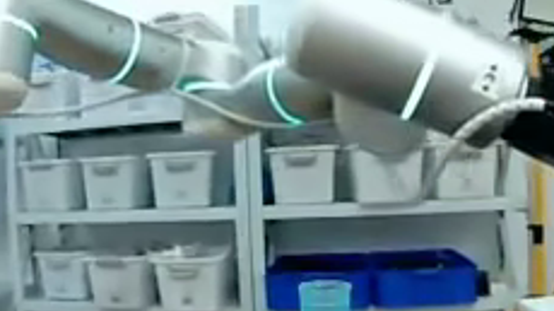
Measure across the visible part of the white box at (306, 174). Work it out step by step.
True size ≈ 25.6 cm
Edge pixels: (270, 174), (333, 174)
Size in pixels = 333 - 270 = 63 px
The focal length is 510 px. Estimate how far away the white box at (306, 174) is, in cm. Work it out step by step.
Depth = focal length × true size / size in pixels = 510 × 25.6 / 63 = 207.2 cm
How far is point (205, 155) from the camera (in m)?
2.085
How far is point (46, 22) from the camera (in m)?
0.527
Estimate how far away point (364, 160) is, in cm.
196.5
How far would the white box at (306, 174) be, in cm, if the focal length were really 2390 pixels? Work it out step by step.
Depth = focal length × true size / size in pixels = 2390 × 25.6 / 63 = 971.2 cm
